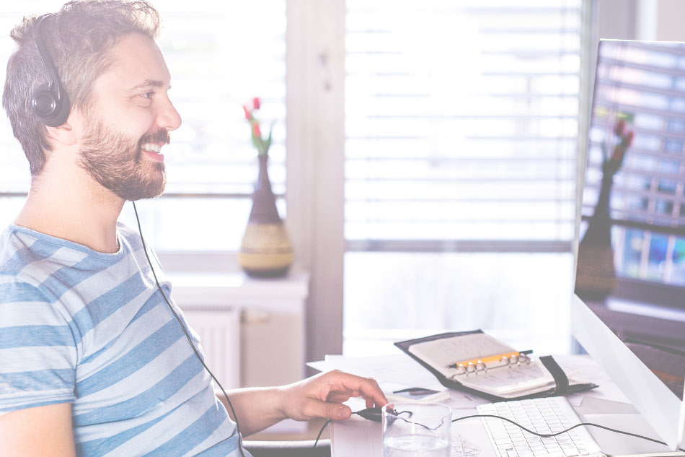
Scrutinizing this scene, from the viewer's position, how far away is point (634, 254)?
1052 mm

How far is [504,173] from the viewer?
2643 mm

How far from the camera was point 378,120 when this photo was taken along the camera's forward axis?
262cm

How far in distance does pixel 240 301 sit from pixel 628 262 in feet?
5.13

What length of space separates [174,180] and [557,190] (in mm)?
1315

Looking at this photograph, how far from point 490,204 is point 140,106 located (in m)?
1.72

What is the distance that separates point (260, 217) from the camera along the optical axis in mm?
2435

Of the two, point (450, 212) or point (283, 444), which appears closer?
point (283, 444)

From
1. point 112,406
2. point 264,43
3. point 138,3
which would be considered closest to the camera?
point 112,406

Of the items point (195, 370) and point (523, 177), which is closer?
point (195, 370)

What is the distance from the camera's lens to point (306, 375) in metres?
2.55

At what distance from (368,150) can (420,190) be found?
0.74 feet

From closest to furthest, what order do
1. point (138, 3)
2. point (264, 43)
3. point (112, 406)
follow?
point (112, 406) → point (138, 3) → point (264, 43)

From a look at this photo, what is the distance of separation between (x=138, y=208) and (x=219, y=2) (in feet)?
2.49

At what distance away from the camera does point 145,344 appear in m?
1.08

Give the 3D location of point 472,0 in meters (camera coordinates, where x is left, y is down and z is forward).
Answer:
(-0.43, -0.76, 2.58)

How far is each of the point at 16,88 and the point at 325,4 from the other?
160 centimetres

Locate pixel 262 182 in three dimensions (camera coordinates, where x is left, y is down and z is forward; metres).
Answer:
(0.25, -0.15, 2.44)

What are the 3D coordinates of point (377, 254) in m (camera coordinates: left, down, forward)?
(-0.12, 0.09, 2.71)

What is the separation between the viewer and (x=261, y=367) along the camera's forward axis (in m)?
2.53

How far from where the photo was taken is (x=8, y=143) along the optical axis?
8.64 feet

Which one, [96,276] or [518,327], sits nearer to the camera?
[96,276]

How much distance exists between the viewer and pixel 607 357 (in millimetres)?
1140
